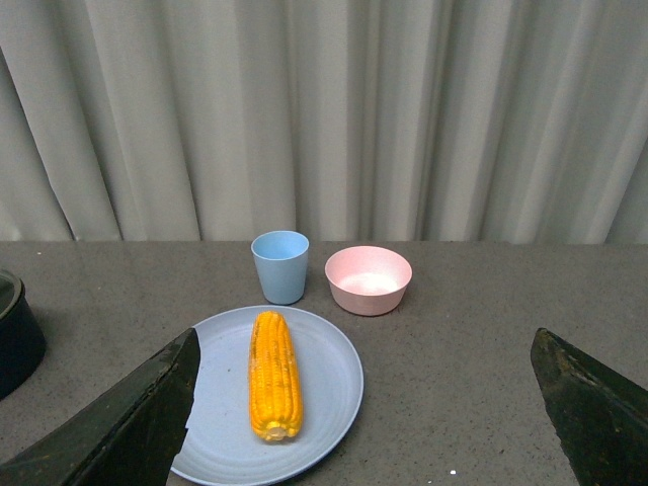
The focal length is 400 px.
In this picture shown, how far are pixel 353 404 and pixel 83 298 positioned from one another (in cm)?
43.0

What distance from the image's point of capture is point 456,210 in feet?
2.291

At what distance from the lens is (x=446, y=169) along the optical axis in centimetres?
67.8

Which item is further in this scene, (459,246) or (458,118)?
(459,246)

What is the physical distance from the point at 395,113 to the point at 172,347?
60.8 centimetres

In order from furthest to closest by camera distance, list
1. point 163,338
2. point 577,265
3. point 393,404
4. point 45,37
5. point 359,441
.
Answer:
1. point 577,265
2. point 45,37
3. point 163,338
4. point 393,404
5. point 359,441

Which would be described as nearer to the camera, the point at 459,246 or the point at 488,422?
the point at 488,422

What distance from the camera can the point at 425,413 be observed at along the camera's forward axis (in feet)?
1.337

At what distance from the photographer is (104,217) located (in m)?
0.697

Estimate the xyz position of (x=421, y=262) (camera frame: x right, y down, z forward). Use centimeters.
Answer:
(15.9, 2.4, 66.2)

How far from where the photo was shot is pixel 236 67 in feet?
1.855

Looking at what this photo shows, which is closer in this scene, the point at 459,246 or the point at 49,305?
the point at 49,305

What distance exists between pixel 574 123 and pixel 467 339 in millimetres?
394

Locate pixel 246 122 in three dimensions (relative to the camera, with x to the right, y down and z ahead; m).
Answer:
(-0.117, -0.189, 0.604)

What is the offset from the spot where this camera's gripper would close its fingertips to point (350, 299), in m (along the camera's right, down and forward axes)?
(0.026, 0.044, 0.427)

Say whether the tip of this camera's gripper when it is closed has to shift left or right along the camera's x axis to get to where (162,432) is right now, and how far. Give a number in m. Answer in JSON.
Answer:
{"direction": "left", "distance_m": 0.041}

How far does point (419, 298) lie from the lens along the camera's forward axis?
22.66 inches

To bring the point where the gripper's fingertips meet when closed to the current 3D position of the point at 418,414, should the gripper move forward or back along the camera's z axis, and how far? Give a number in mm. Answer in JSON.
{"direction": "forward", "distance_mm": 306}

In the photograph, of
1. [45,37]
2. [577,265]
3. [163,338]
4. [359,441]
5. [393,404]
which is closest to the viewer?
[359,441]

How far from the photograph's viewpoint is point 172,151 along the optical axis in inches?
24.95

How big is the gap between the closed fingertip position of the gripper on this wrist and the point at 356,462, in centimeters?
31.6

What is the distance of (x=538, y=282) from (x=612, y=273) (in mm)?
131

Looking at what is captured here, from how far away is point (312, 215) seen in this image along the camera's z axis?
28.24 inches

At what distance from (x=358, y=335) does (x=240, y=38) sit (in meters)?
0.427

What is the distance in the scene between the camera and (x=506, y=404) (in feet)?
1.366

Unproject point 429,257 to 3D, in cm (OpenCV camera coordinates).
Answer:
(17.6, 1.6, 67.4)

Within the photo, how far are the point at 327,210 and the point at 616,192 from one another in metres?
0.477
